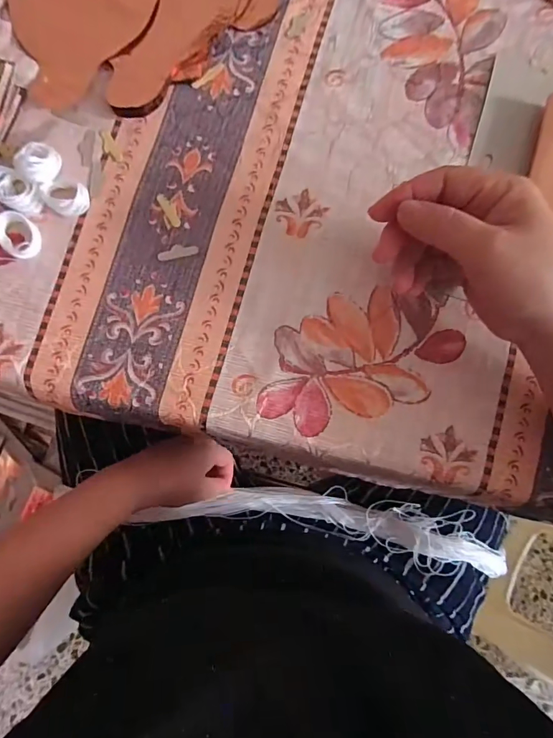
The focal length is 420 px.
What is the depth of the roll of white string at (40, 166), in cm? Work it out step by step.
Edge pixels: (17, 151), (58, 175)
Real span ≈ 3.3 cm
Span in pixels = √((58 − 17)² + (175 − 151)²) = 48 px
Distance from the camera = focal length × real span ÷ span in pixels = 420 × 3.3 ÷ 48 = 28.9 cm
